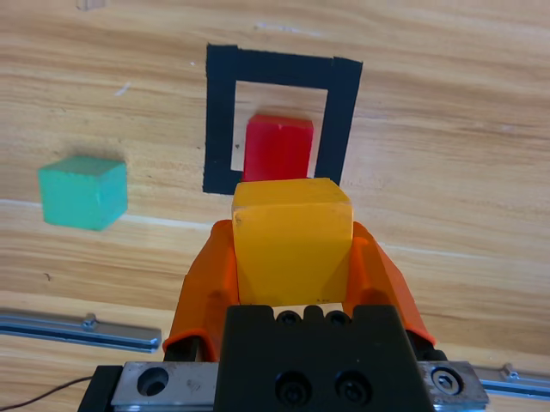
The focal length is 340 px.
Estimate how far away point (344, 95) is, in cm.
22.7
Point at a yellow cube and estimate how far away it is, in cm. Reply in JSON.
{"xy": [293, 225], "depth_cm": 11.4}
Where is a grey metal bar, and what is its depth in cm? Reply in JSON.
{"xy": [87, 330], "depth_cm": 30.3}
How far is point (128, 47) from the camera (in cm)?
22.2
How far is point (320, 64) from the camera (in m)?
0.220
